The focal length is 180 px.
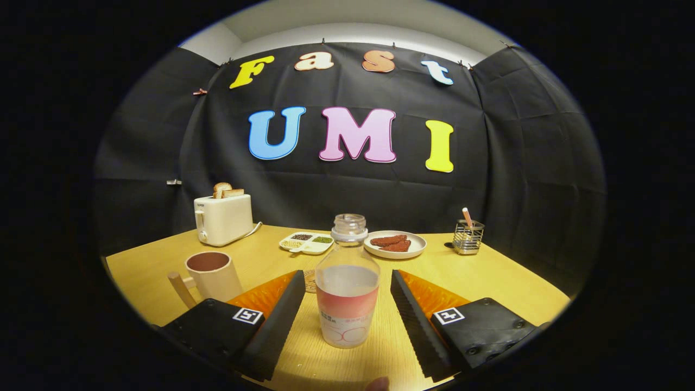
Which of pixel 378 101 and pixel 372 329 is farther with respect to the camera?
pixel 378 101

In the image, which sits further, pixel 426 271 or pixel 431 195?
pixel 431 195

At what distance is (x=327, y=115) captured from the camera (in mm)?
753

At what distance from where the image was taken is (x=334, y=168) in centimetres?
78.0

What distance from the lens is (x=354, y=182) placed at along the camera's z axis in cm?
78.3

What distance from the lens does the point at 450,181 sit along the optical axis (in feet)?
2.522

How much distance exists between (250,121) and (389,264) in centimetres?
101.3

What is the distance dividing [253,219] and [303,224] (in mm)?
285

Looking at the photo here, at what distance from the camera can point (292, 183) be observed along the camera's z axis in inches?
31.27

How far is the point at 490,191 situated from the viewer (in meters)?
0.748

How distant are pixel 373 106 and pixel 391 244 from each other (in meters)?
0.718

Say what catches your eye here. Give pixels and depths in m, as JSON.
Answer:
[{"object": "coaster", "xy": [310, 281], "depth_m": 0.297}, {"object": "bottle", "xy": [347, 296], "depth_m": 0.128}, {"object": "wooden desk", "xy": [488, 282], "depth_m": 0.268}, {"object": "cup", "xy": [213, 274], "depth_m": 0.149}]

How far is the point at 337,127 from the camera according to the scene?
2.486ft

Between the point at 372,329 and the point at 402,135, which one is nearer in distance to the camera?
the point at 372,329

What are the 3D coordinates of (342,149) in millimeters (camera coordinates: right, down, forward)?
(-42, -276, 769)

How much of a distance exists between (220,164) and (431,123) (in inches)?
46.23

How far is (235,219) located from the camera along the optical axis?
514mm

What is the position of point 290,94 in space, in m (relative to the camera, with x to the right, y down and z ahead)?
(-0.330, -0.667, 0.745)
